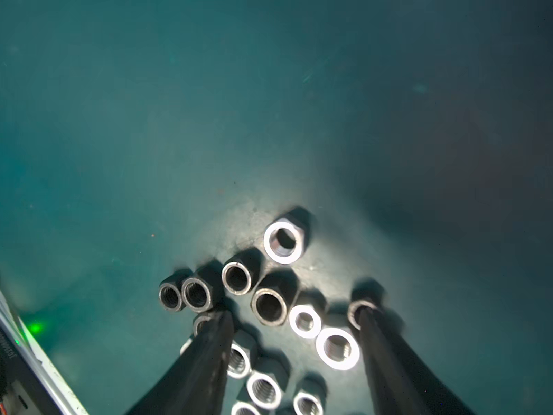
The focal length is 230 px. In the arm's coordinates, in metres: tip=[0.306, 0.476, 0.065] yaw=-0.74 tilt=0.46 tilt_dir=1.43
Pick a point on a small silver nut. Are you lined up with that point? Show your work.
Small silver nut: pixel (269, 378)
Where the gripper would land: (319, 285)
Error right in the image ≈ -0.029 m
Error up in the image ≈ -0.055 m
Image right, in the arm's axes = (cos(yaw), sin(yaw)) = (cos(-0.74), sin(-0.74)) = (0.738, -0.674)
Image up, in the arm's axes = (-sin(yaw), cos(yaw)) = (0.674, 0.738)
Move = error right × image right + error up × image up = -0.029 × (0.738, -0.674) + (-0.055) × (0.674, 0.738) = (-0.058, -0.021) m
Goal = tip + move = (0.306, 0.476) + (-0.058, -0.021) = (0.248, 0.455) m
Distance to move = √((-0.058)² + (-0.021)²) = 0.062 m
Lined up (within 0.02 m)? 0.062 ≥ 0.02, so no
